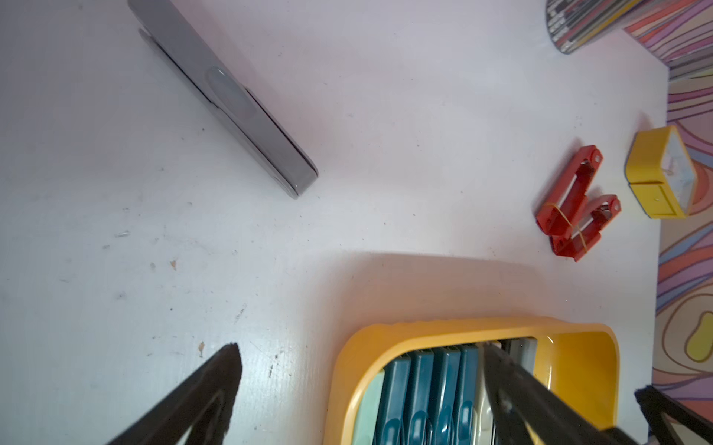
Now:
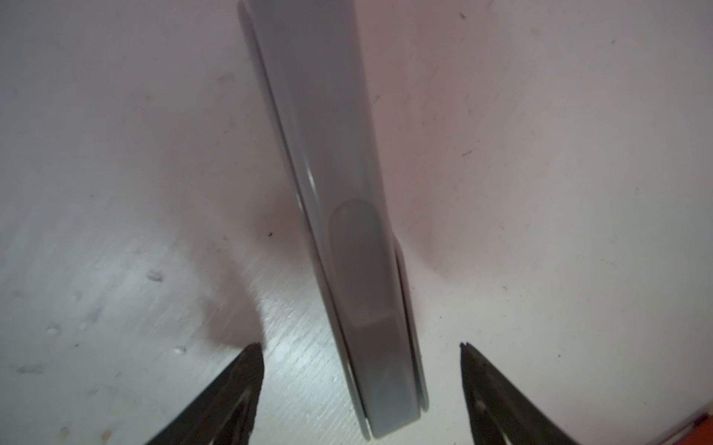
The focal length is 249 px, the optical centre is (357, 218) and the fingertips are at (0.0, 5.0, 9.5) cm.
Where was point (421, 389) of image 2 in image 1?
[310, 163]
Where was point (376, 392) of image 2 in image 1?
[286, 164]
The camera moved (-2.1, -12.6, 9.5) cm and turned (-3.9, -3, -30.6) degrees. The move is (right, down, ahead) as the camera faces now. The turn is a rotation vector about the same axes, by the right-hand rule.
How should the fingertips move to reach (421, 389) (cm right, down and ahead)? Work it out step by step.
In image 1: (310, 163)
Lens distortion: small
Without the rotation = (310, 163) rotated by (3.9, 3, 30.6) degrees = (361, 133)
Shift in y = 133 - 389 = -256 px
Pixels from centre = 133 - 218 = -85 px
Depth = (focal length * move down - pixels from centre * move ahead) / shift = (249 * (-12.6) - (-85) * 9.5) / (-256) = (-3137.4 - (-807.5)) / (-256) = -2329.9 / (-256) = 9.1 cm
Right of the camera ≈ 2.3 cm
Down from the camera ≈ 5.9 cm
From the fingertips = (right, down, depth) - fingertips = (2.3, 5.9, 9.1) - (0.0, 5.0, 9.5) = (2.3, 0.9, -0.4) cm
Would the fingertips close on that exact spot? maybe
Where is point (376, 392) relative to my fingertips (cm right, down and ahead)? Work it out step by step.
In image 1: (286, 164)
Lens distortion: small
Without the rotation = (286, 164) rotated by (3.9, 3, 30.6) degrees = (340, 122)
Shift in y = 122 - 392 = -270 px
Pixels from centre = 122 - 218 = -96 px
Depth = (focal length * move down - pixels from centre * move ahead) / shift = (249 * (-12.6) - (-96) * 9.5) / (-270) = (-3137.4 - (-912)) / (-270) = -2225.4 / (-270) = 8.2 cm
Right of the camera ≈ 0.7 cm
Down from the camera ≈ 5.4 cm
From the fingertips = (right, down, depth) - fingertips = (0.7, 5.4, 8.2) - (0.0, 5.0, 9.5) = (0.7, 0.4, -1.3) cm
Would the fingertips close on that exact spot? yes
